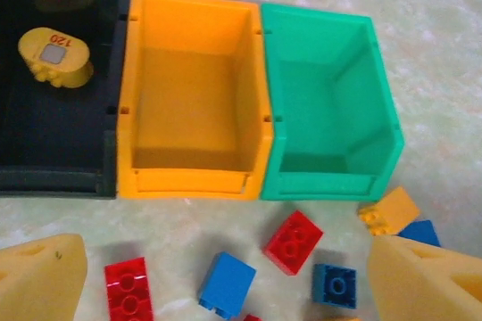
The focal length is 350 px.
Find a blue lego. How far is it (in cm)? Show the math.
Location: (228, 279)
Edge pixels: (215, 310), (239, 260)
Size in pixels = sqrt((239 - 215)**2 + (310 - 260)**2) = 55 px
Physical size ~ 4.1 cm
Depth = focal length * physical size / size in pixels = 350 * 4.1 / 55 = 26.1 cm
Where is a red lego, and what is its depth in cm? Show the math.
Location: (292, 243)
Edge pixels: (276, 264), (311, 222)
Size in pixels = sqrt((311 - 276)**2 + (264 - 222)**2) = 55 px
Physical size ~ 5.1 cm
Depth = focal length * physical size / size in pixels = 350 * 5.1 / 55 = 32.5 cm
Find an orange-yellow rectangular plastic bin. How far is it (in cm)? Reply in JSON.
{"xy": [195, 130], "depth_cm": 35.4}
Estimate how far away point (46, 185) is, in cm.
27.6
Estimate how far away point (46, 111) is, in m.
0.332
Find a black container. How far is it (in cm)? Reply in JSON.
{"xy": [20, 136], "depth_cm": 31.8}
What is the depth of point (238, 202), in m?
0.336
